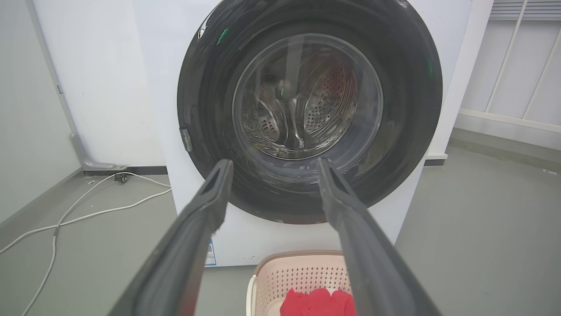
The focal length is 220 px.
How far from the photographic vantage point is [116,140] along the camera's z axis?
1.034m

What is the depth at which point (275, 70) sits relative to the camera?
0.429 metres

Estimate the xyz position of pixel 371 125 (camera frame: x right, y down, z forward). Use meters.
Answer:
(0.203, -0.056, 0.464)

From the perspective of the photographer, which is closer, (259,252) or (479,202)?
(259,252)

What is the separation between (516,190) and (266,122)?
133.4cm

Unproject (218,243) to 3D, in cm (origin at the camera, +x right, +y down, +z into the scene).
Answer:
(-15.9, 24.9, 58.2)

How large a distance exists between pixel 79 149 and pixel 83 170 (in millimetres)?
123

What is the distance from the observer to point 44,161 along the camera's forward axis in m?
0.860

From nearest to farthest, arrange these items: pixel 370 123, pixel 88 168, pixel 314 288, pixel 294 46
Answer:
pixel 294 46 → pixel 370 123 → pixel 314 288 → pixel 88 168

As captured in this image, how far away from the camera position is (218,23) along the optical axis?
0.339m

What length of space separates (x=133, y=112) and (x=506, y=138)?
2.326 meters

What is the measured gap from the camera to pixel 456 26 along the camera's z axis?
1.278 ft

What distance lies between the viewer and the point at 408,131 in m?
0.421

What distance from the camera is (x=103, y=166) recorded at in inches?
41.22

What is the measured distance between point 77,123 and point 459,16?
4.656 feet

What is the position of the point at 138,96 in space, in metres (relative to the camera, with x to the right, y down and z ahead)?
(-0.621, -0.244, 0.953)

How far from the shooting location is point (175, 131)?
44.1cm

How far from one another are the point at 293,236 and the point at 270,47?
1.542ft

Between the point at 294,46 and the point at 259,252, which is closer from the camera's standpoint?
the point at 294,46

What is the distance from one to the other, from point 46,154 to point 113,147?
24.4 centimetres

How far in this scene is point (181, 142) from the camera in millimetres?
452

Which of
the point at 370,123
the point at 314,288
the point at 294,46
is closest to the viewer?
the point at 294,46

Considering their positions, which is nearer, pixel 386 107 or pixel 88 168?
pixel 386 107
